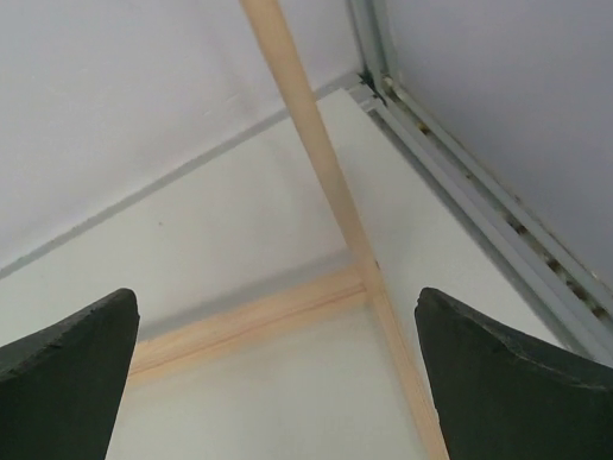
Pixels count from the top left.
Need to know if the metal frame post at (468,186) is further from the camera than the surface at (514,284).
yes

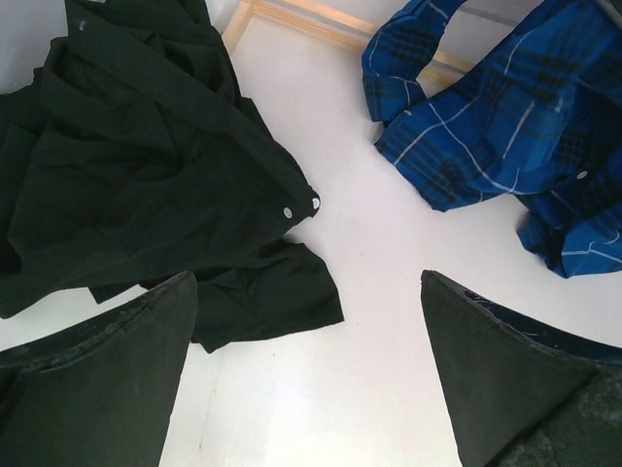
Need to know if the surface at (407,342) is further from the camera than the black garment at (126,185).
yes

